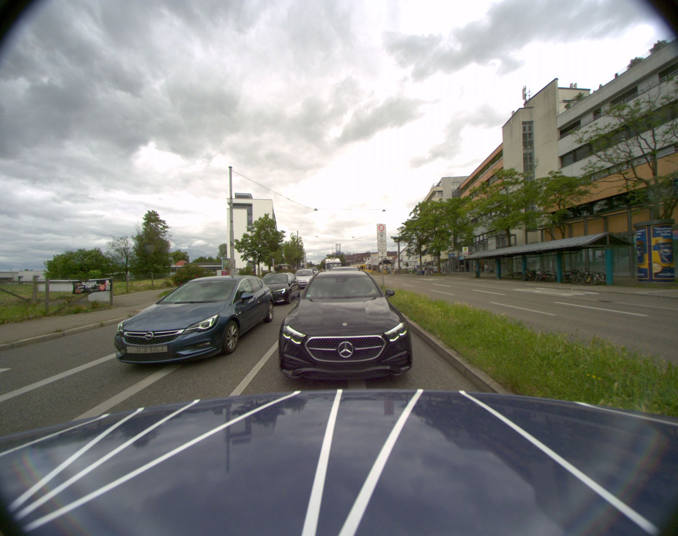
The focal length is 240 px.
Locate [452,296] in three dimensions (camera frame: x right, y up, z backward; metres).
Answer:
(6.54, -1.50, -13.83)

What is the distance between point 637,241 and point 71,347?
27.9 m

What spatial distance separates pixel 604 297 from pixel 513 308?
27.0ft

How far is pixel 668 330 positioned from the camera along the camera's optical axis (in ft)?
20.8

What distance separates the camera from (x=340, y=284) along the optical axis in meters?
4.84

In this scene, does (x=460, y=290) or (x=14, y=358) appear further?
(x=460, y=290)

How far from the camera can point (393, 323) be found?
3530 millimetres

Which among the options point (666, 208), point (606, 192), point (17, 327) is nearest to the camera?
point (17, 327)

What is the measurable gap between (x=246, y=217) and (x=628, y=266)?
78.1 metres

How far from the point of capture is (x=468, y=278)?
30.2 meters

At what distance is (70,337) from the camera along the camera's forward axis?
6417mm

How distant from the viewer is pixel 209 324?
401 centimetres

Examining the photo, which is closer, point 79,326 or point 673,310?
point 79,326

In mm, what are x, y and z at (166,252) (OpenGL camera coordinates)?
(-35799, 3708, -49041)

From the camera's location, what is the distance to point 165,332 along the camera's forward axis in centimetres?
376

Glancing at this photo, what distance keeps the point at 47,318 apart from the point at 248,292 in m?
8.08

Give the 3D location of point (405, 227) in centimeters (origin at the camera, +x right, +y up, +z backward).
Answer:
(1215, 812, -4452)

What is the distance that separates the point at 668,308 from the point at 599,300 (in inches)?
98.2

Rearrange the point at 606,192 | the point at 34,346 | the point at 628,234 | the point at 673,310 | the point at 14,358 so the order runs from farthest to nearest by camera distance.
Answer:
1. the point at 606,192
2. the point at 628,234
3. the point at 673,310
4. the point at 34,346
5. the point at 14,358

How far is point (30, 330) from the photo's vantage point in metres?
6.94

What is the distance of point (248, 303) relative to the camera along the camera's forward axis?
5114mm

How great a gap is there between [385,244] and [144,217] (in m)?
57.6

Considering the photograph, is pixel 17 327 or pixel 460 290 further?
pixel 460 290
